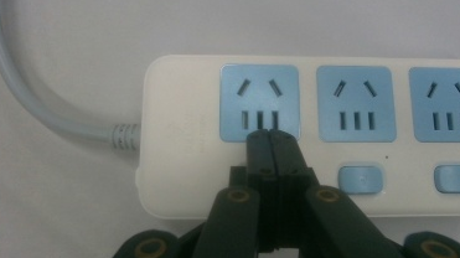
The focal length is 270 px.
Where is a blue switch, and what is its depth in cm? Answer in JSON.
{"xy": [456, 177], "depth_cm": 11.2}
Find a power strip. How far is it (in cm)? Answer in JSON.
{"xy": [396, 123], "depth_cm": 11.6}
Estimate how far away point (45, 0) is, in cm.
14.8
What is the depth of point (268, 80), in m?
0.117
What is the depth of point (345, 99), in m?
0.117
